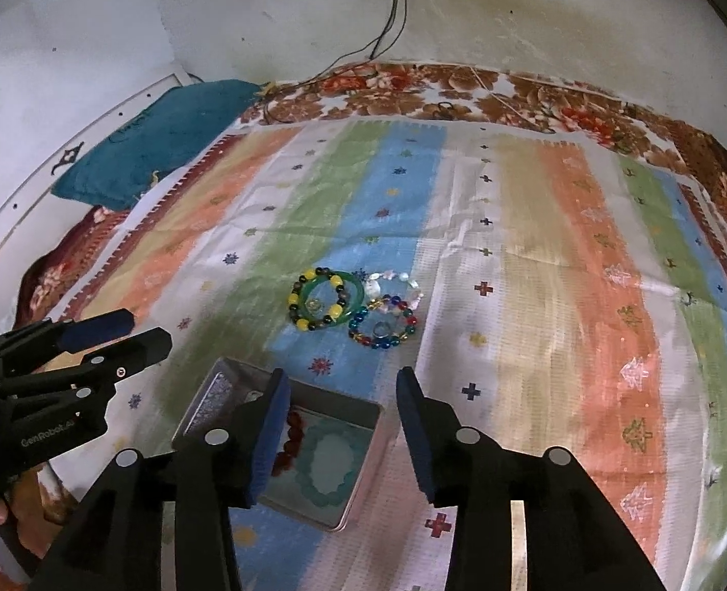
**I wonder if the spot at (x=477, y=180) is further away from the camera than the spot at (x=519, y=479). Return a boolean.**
true

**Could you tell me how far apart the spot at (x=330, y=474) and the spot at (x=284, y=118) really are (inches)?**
33.1

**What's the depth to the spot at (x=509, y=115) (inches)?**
23.2

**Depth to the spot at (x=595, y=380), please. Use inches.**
9.2

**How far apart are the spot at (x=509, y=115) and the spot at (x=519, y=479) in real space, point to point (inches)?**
30.2

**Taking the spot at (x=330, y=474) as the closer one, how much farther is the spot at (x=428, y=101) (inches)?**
17.5

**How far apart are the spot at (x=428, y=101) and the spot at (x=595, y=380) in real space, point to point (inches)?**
28.0

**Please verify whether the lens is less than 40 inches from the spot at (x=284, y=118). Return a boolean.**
true

